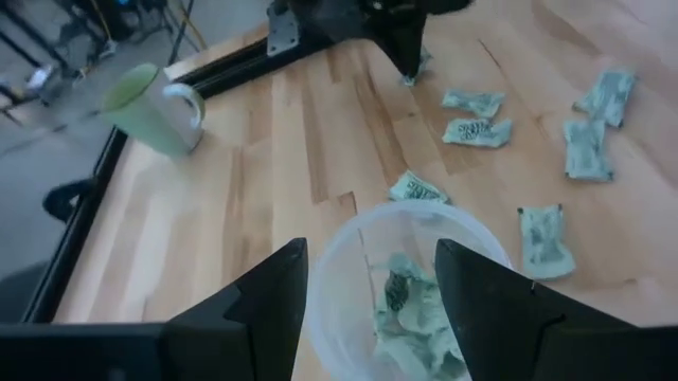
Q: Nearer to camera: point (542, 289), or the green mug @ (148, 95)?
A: point (542, 289)
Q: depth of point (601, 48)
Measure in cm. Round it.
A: 33
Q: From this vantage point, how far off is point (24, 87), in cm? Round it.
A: 332
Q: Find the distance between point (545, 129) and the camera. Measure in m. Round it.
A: 0.30
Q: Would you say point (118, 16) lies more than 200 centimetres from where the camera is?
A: yes
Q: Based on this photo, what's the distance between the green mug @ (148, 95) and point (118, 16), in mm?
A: 3833
